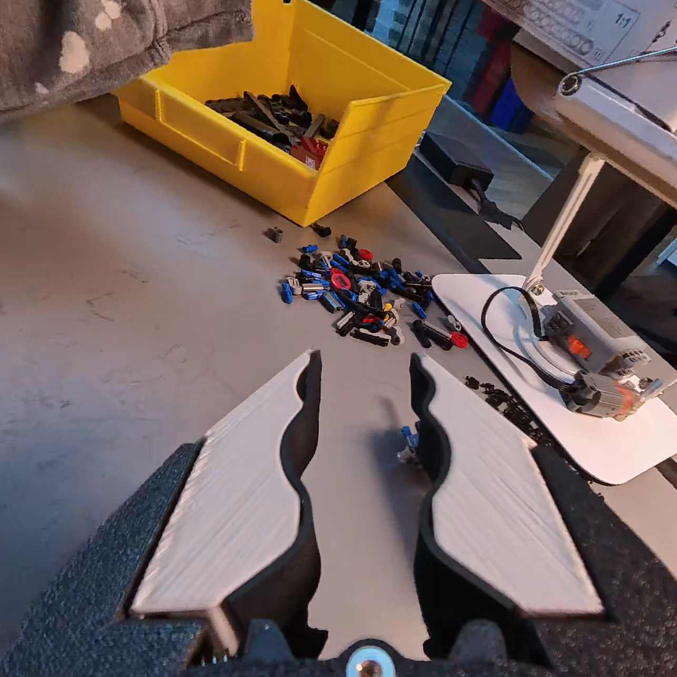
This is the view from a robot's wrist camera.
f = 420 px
Q1. How far back from pixel (20, 424) is pixel (492, 249) along the optical axis? (in cm)
A1. Roughly 30.7cm.

Q2. I'm trying to tell which is farther from the camera, pixel (43, 376) or pixel (599, 414).
A2. I think pixel (599, 414).

Q3. what is distance of pixel (35, 353) to the camera
(in cm)
A3. Looks like 21.2cm.

